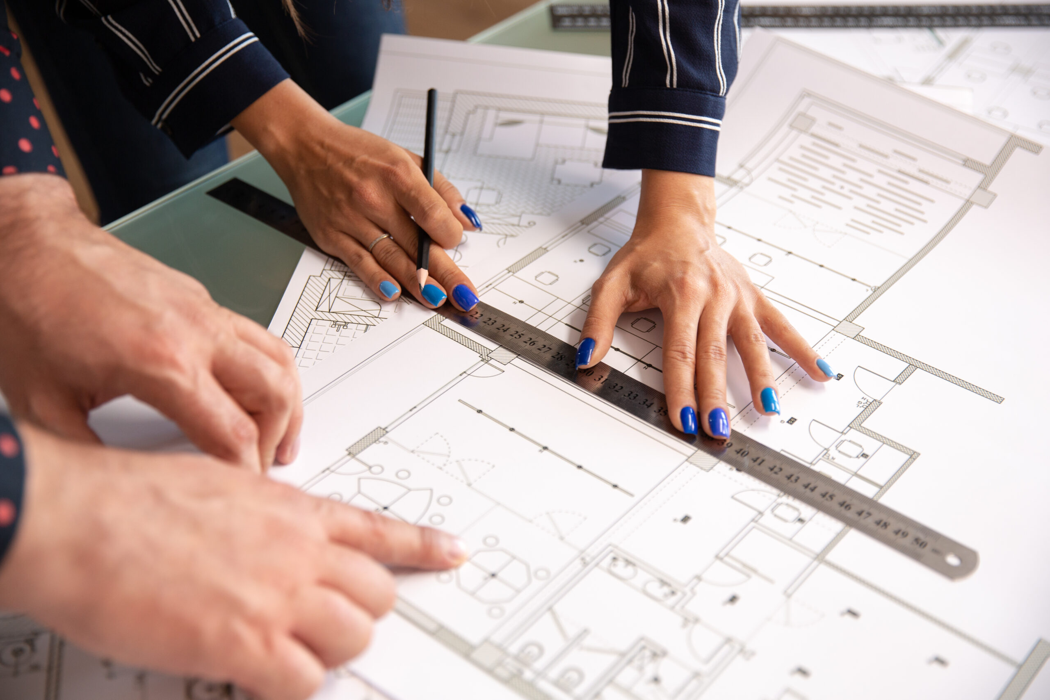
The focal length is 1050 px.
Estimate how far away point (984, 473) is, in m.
0.563
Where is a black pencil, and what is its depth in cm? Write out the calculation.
Location: (428, 173)
Edges: (420, 289), (433, 89)
Span in the image = √((433 − 420)² + (289 − 89)²) = 200 px
Physical span ≈ 12.6 cm
Depth = focal length × physical span / span in the image = 1050 × 12.6 / 200 = 66.2 cm
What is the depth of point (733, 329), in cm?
62.3
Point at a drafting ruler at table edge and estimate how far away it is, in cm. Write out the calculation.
Location: (659, 415)
Edges: (213, 189), (974, 567)
Span in the image = √((974 − 213)² + (567 − 189)²) = 850 px
Physical span ≈ 45.9 cm
Depth = focal length × physical span / span in the image = 1050 × 45.9 / 850 = 56.7 cm
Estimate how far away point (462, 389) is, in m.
0.589
